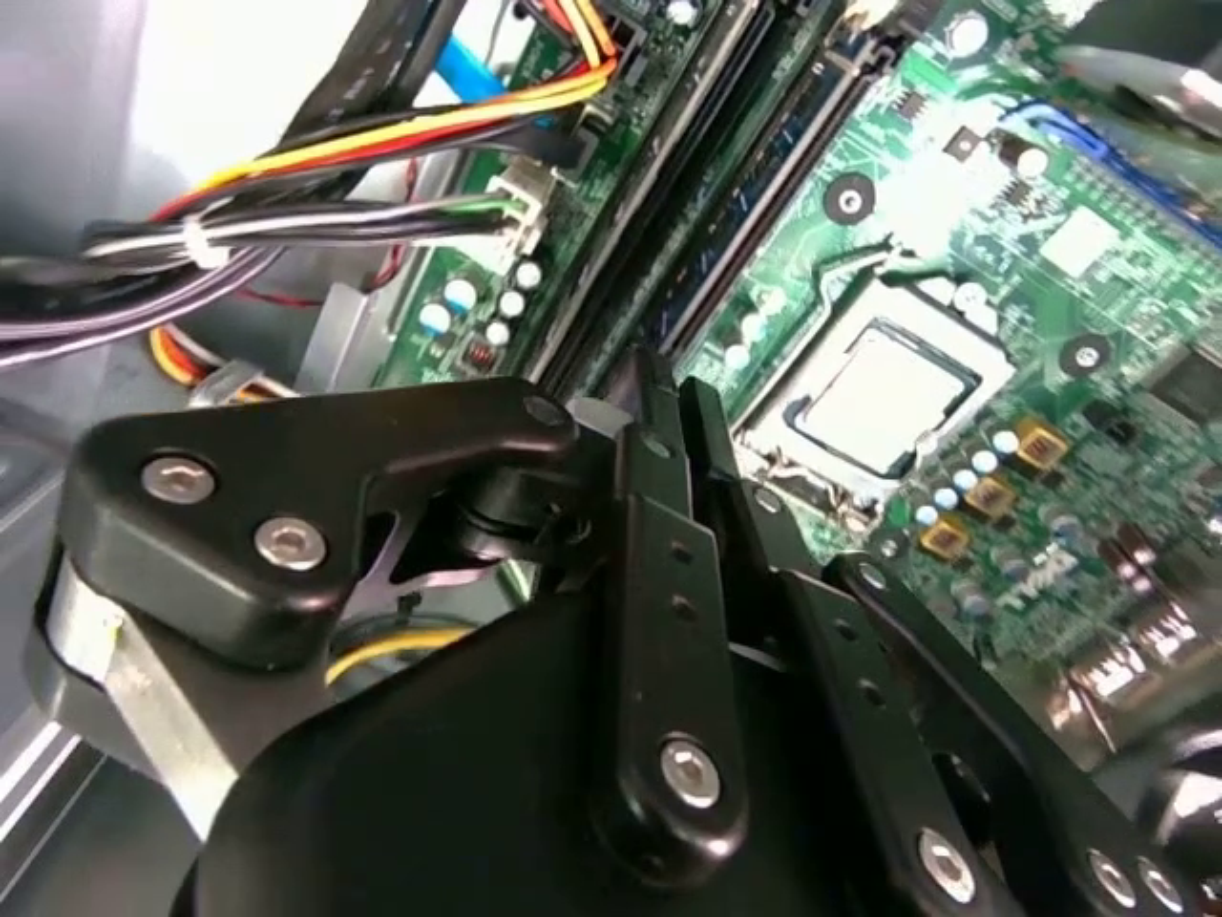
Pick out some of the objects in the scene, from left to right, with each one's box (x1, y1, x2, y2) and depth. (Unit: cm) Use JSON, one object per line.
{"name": "multicolored power cable", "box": [155, 0, 617, 220], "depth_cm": 12.9}
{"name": "green computer motherboard", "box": [382, 0, 1222, 671], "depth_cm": 18.7}
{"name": "blue cable", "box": [435, 36, 506, 103], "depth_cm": 13.2}
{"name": "blue cable", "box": [1001, 101, 1222, 250], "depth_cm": 15.1}

